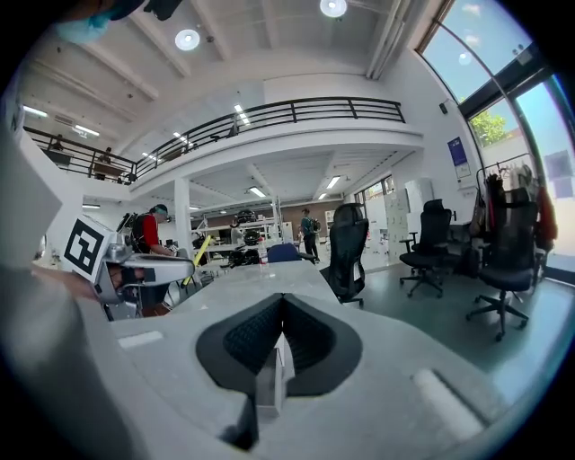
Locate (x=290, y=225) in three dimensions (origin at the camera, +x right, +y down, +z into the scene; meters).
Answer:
(0.192, -0.089, 5.070)

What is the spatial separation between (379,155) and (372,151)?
44.2 cm

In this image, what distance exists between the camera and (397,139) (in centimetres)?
190.6

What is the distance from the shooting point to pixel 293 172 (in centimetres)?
376.0

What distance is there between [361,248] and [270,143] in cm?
217.0

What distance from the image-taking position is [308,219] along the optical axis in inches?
146.40

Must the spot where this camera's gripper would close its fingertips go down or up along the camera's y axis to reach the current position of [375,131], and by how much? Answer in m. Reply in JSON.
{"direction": "up", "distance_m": 1.844}

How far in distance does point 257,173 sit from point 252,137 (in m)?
1.320

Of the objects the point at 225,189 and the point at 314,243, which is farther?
the point at 225,189

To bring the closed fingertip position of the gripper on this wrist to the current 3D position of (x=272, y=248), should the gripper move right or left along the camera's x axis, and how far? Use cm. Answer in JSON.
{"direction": "left", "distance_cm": 14.3}

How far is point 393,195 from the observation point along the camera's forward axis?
9.186ft

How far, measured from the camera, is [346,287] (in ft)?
3.534

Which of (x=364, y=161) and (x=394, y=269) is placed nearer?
(x=394, y=269)

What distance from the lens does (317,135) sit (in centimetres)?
206.0

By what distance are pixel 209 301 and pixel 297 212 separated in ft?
15.252

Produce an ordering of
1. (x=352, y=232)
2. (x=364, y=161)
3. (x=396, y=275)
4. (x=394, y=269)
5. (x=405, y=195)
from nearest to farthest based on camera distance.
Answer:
(x=352, y=232) < (x=396, y=275) < (x=394, y=269) < (x=405, y=195) < (x=364, y=161)

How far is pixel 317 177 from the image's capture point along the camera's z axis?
13.693 feet

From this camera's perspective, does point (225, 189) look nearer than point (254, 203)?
No

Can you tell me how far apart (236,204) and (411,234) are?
318.6 cm

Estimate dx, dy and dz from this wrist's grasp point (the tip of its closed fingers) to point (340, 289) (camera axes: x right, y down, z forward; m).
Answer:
(0.491, 0.492, 0.971)

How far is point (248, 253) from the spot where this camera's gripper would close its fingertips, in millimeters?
2651

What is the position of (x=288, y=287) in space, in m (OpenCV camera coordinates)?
(0.017, 0.297, 0.641)

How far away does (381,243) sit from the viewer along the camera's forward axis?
12.054ft

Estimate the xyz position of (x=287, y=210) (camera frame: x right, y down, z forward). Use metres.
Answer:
(0.057, -0.631, 5.069)

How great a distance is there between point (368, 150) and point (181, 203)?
438.9 cm

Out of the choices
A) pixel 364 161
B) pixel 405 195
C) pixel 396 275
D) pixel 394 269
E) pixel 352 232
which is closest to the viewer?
pixel 352 232

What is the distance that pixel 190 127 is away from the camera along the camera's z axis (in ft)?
8.404
